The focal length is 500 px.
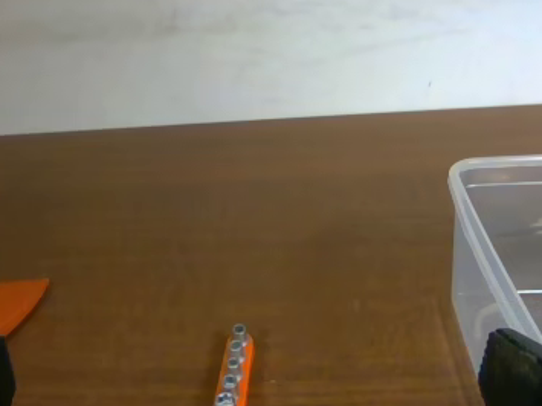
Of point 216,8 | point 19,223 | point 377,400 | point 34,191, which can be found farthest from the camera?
point 216,8

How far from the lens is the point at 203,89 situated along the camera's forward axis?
0.62 metres

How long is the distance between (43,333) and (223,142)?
12.27 inches

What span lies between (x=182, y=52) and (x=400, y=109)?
11.01 inches

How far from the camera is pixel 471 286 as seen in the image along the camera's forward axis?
0.26 meters

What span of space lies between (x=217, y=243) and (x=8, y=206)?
0.771 ft

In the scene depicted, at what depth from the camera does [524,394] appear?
8.4 cm

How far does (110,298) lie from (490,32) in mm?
501

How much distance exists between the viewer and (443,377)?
0.29m

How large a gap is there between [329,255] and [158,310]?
136mm

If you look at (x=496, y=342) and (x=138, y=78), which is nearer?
(x=496, y=342)

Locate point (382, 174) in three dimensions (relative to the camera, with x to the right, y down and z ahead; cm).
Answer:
(10.9, -2.8, 49.3)

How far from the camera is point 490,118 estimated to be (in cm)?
58.8

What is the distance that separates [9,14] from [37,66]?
0.07 metres

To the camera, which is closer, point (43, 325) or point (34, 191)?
point (43, 325)

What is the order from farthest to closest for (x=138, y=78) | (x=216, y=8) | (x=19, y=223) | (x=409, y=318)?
(x=138, y=78) > (x=216, y=8) > (x=19, y=223) > (x=409, y=318)

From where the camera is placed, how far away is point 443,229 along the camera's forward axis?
1.342ft

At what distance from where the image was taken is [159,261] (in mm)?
398

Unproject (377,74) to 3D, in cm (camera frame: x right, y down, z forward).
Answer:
(12.9, -15.7, 60.2)

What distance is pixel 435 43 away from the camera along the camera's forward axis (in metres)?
0.58

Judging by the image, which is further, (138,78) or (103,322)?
(138,78)

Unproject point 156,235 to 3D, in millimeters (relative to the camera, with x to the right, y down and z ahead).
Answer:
(-100, 28, 430)

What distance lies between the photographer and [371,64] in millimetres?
595
